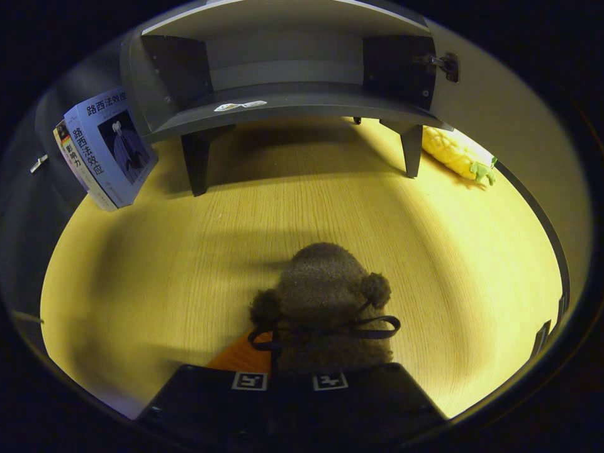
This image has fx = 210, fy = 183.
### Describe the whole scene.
A wide-angle view shows a yellowish wood-grain surface with a dark grey cabinet or shelf unit on legs at the back. Books stand on the left, and a yellow item with a green end lies on the right. A fuzzy brown item with dark laces is by the gripper in the foreground, next to something orange.

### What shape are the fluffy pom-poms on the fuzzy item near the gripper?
Roughly round, like balls

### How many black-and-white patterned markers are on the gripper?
There are two patterned markers on the gripper.

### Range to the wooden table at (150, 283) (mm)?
168

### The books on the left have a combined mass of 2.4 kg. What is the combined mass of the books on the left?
The books have a combined mass of 2.4 kg.

